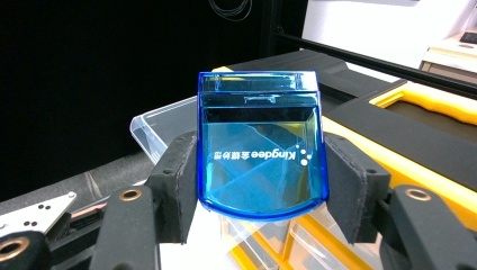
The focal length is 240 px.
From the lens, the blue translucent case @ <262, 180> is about 93 millimeters away.
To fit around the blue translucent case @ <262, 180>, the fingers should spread 49 millimeters.
